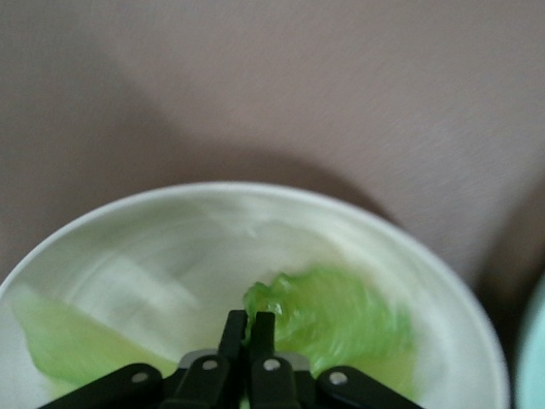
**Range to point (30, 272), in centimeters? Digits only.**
14.9

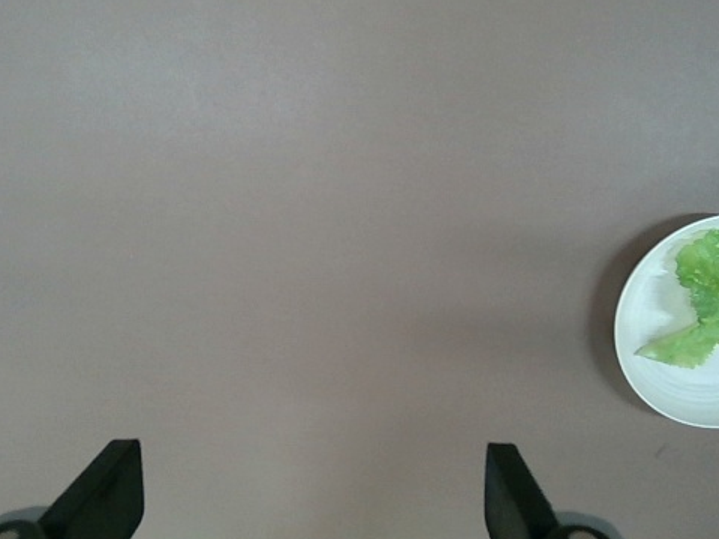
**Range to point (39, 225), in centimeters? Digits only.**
62.2

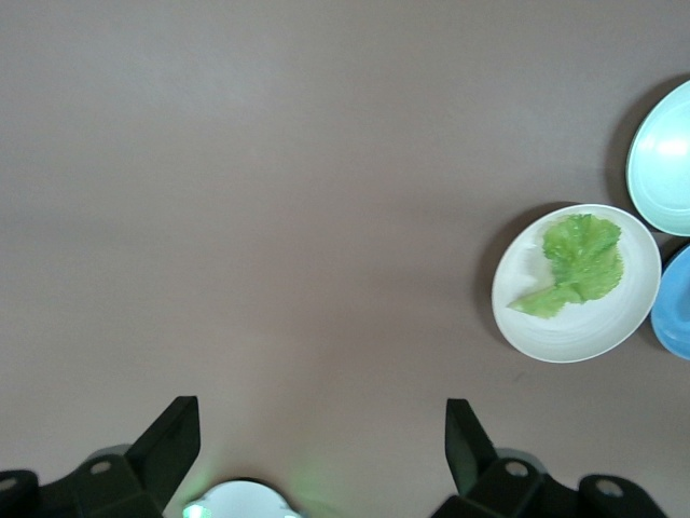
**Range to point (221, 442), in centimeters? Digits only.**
65.0

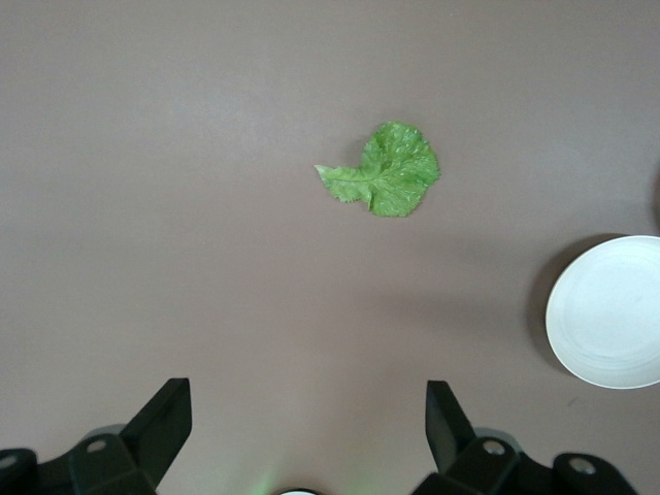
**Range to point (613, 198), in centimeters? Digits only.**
55.4

